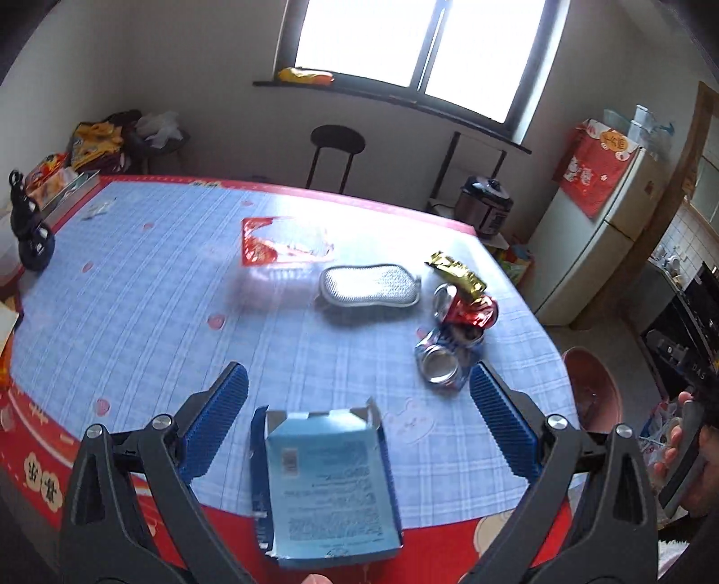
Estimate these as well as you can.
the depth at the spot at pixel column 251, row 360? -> 12.5 in
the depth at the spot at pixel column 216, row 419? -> 3.2 in
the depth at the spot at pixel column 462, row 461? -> 10.8 in
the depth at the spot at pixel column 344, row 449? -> 9.5 in
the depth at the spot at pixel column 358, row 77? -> 43.7 in
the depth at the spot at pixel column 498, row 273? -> 21.8 in
